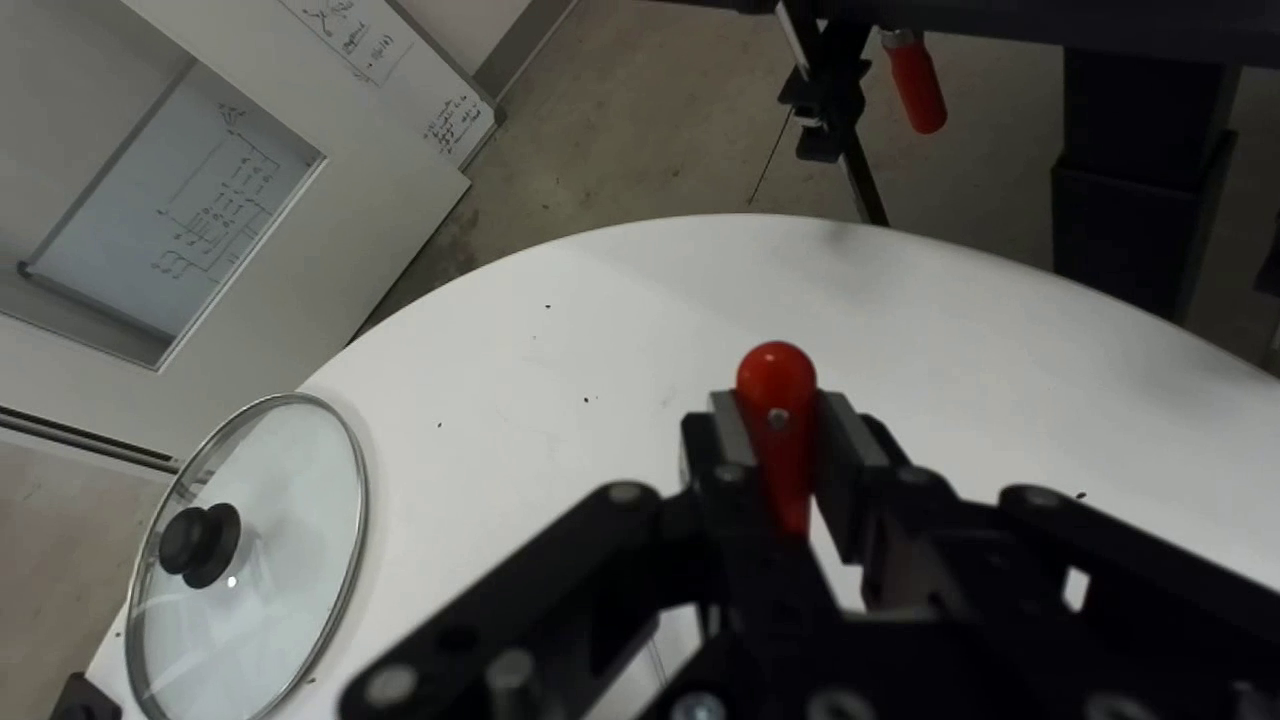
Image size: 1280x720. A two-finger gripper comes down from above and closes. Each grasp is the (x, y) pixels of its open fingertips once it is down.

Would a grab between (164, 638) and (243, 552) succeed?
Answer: No

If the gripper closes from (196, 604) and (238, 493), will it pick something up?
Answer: Yes

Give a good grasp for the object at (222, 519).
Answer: [[198, 606], [242, 492]]

